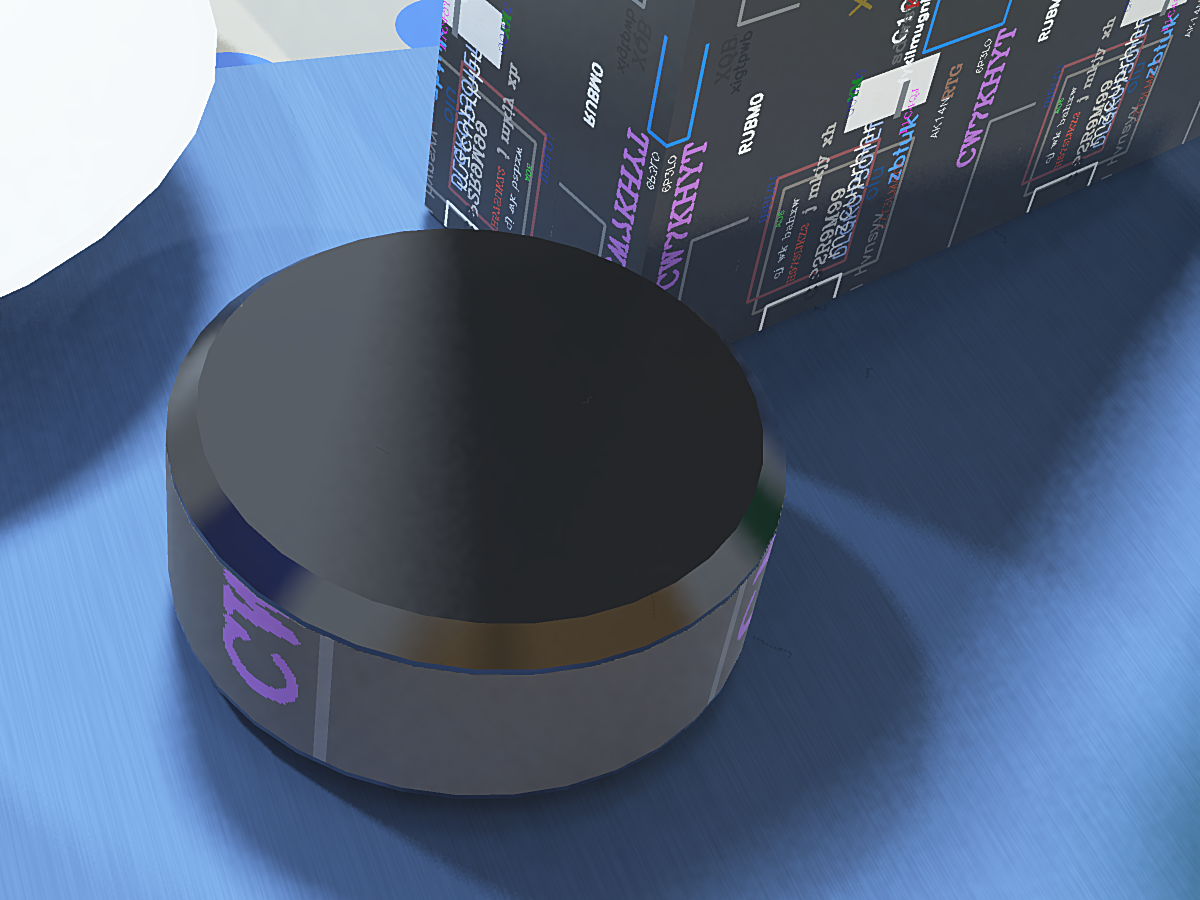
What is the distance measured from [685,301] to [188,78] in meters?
0.092

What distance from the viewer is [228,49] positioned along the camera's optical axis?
1.251 feet

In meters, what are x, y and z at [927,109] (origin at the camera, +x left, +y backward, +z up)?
(-0.055, -0.330, 0.057)

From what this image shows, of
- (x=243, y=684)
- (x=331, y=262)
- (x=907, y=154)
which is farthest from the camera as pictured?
(x=907, y=154)

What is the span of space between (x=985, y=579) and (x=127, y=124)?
159 millimetres

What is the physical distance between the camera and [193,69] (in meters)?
0.333

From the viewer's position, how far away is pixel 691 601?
251 millimetres

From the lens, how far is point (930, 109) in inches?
13.02

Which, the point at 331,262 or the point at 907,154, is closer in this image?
the point at 331,262

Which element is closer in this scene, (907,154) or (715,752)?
(715,752)

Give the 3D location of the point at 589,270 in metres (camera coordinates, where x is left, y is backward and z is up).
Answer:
(0.002, -0.292, 0.027)

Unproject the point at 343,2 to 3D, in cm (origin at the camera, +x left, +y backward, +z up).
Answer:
(5.2, -39.8, 9.0)

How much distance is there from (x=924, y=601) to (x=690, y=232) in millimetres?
68

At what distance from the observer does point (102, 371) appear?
31.3 cm

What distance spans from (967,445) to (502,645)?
4.58 inches

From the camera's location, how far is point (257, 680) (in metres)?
0.257

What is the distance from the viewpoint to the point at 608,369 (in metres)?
0.277

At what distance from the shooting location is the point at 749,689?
0.285 metres

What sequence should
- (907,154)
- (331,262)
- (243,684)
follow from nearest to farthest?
1. (243,684)
2. (331,262)
3. (907,154)

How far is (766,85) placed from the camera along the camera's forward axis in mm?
296

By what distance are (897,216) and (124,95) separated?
135 millimetres

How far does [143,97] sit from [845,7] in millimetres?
121

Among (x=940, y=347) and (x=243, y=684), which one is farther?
(x=940, y=347)
